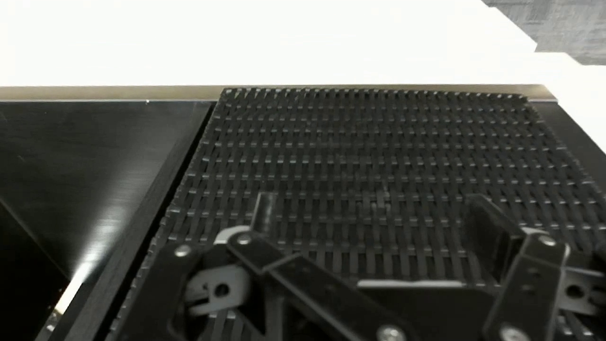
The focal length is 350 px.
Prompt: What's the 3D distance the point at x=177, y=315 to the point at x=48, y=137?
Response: 47.6 cm

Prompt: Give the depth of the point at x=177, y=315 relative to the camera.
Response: 8.3 cm

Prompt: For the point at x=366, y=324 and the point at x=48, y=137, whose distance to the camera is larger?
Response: the point at x=48, y=137

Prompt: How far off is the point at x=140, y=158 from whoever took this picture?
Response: 46.1 cm

